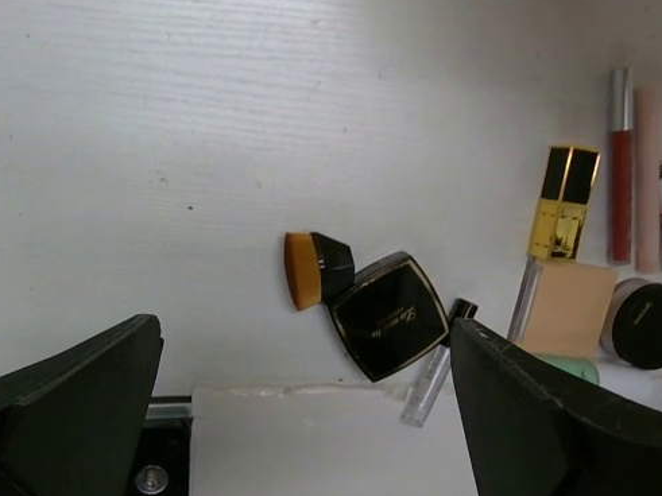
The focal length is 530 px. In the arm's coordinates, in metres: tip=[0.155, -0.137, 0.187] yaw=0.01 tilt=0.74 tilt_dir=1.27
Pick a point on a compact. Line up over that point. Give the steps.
Compact: pixel (650, 324)
Going straight down, the gripper lands at: (237, 243)
Offset right in the picture ≈ 0.277 m
Offset up in the picture ≈ -0.062 m
Picture right, in the arm's axes = (cos(yaw), sin(yaw)) = (cos(0.01), sin(0.01)) = (1.000, 0.010)
Picture up, in the arm's axes = (-sin(yaw), cos(yaw)) = (-0.010, 1.000)
Move = offset right × picture right + offset up × picture up = 0.277 × (1.000, 0.010) + (-0.062) × (-0.010, 1.000) = (0.278, -0.059) m
Goal = tip + move = (0.155, -0.137) + (0.278, -0.059) = (0.433, -0.196) m
Length of the move = √(0.278² + (-0.059)²) = 0.284 m
Lined up before moving (within 0.02 m)? 0.284 ≥ 0.02, so no
